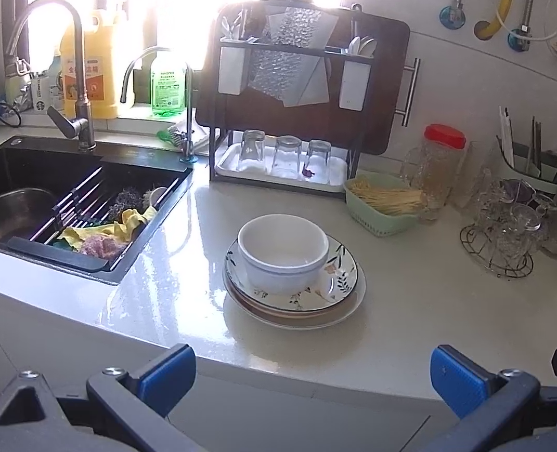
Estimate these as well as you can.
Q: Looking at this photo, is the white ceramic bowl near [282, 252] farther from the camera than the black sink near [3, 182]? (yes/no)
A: No
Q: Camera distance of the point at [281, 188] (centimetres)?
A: Around 80.2cm
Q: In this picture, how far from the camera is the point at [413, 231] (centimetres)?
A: Around 72.7cm
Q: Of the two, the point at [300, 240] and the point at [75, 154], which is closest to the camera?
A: The point at [300, 240]
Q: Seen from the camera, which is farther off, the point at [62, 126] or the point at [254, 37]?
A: The point at [62, 126]
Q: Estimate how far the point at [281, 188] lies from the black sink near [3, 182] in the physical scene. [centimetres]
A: Around 83.5cm
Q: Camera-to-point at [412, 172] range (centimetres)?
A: Around 78.4cm
